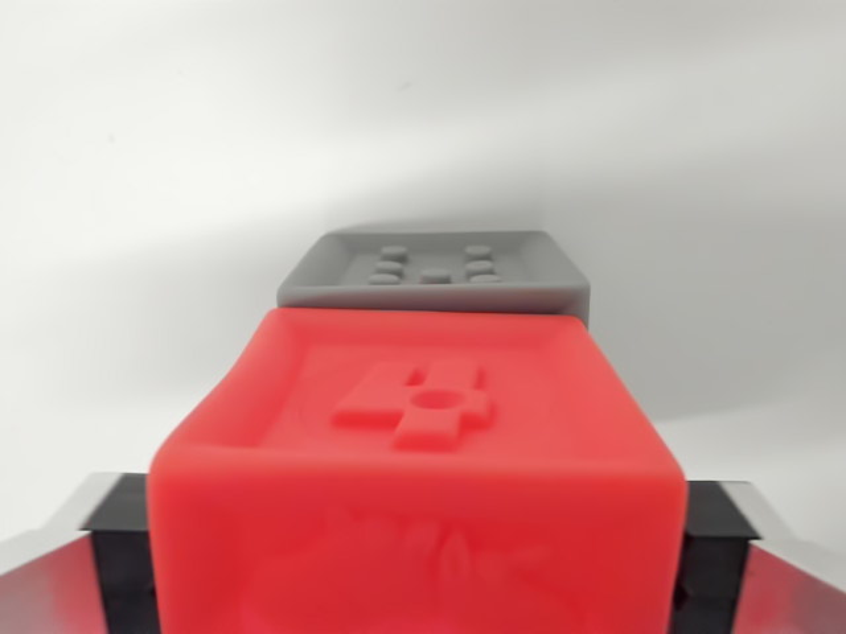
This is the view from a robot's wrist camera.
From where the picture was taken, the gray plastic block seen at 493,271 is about 138 mm away.
